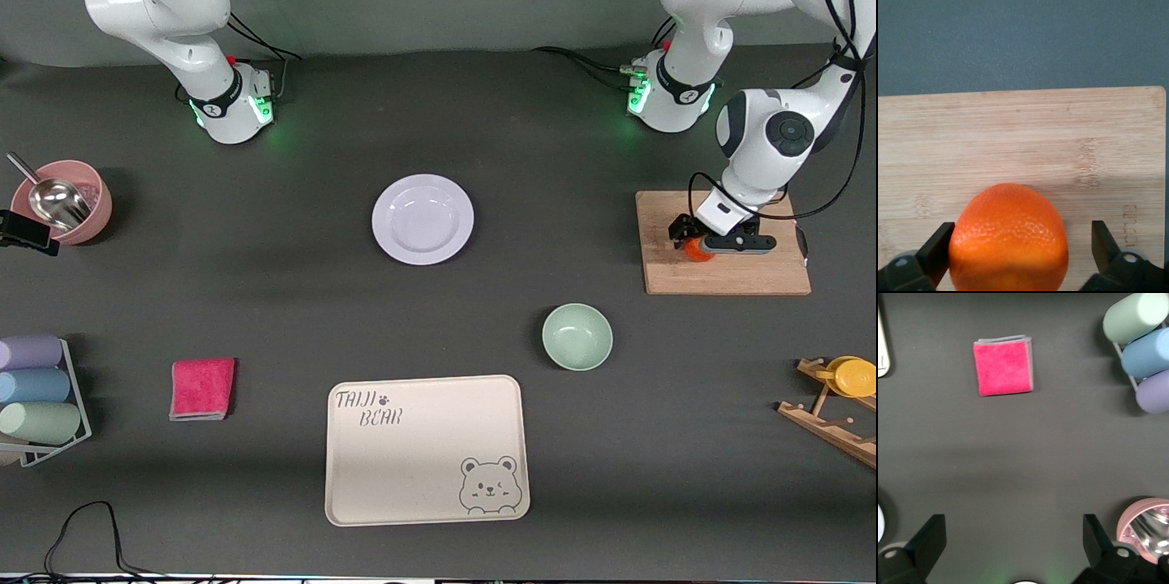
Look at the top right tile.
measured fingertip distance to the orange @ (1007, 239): 5.1 centimetres.
